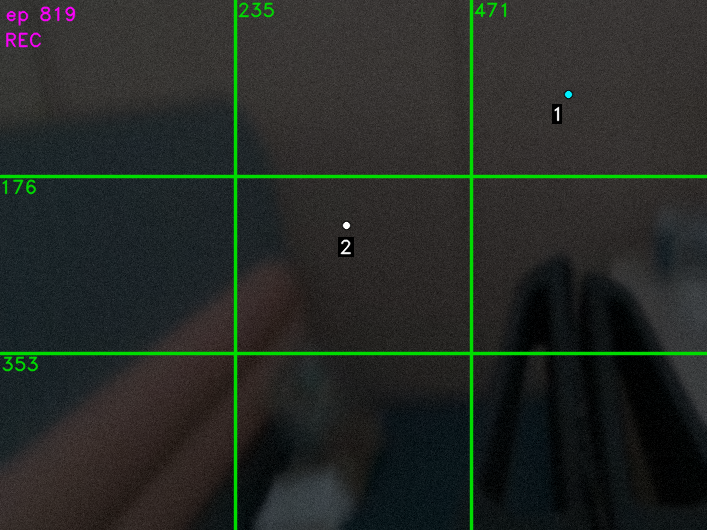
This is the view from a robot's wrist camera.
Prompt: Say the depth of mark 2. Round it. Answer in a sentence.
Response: Mark 2 sits about 1.6 meters away.

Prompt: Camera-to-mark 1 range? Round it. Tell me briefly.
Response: Depth: 1.4 meters.

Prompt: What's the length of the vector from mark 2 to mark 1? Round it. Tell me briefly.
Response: 0.5 meters

